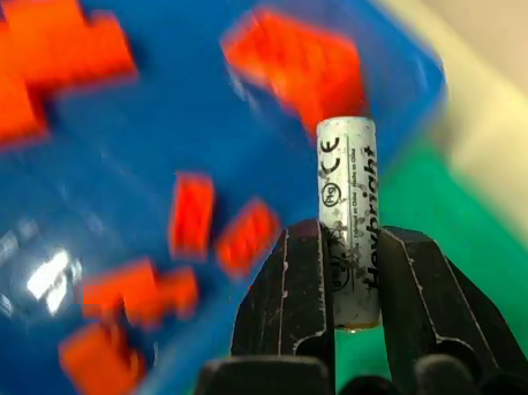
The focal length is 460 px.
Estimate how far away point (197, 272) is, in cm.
19.5
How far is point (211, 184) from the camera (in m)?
0.206
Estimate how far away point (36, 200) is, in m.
0.192
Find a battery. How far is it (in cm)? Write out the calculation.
Location: (348, 213)
Edges: (346, 116), (351, 328)
Apparent size = sqrt((351 - 346)^2 + (328 - 116)^2) = 212 px
Real size: about 4.9 cm
Depth = focal length * real size / apparent size = 460 * 4.9 / 212 = 10.6 cm
